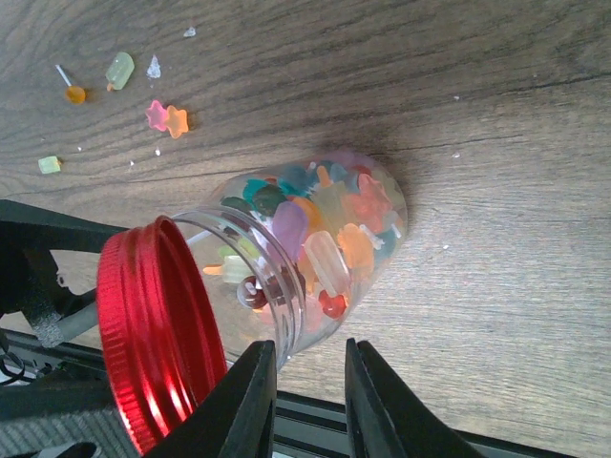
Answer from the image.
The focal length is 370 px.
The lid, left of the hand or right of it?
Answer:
left
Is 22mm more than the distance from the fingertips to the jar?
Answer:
no
